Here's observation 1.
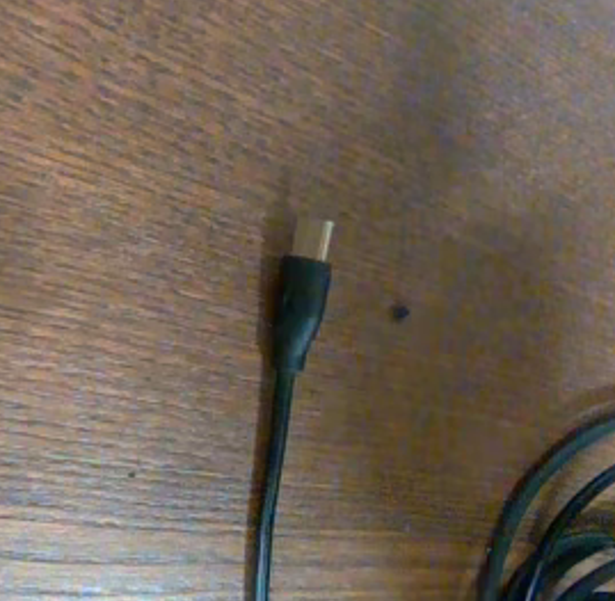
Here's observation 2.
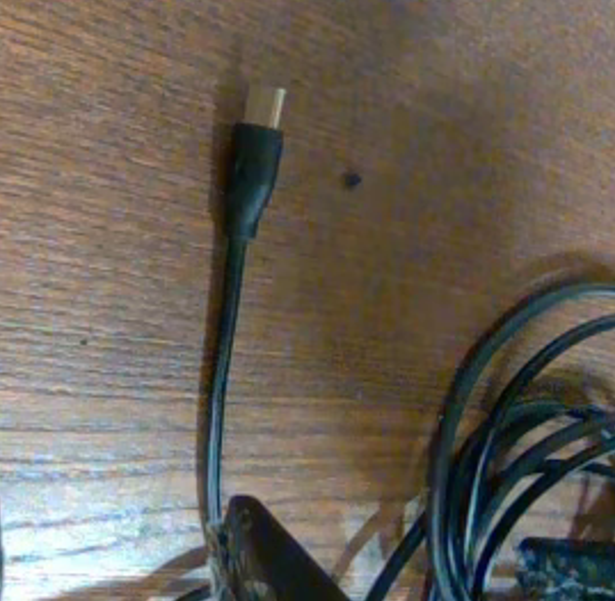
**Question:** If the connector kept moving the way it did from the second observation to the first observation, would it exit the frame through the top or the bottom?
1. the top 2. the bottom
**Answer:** 2. the bottom

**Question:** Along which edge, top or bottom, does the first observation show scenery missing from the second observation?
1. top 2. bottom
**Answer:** 1. top

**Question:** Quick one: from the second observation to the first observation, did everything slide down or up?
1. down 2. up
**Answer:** 1. down

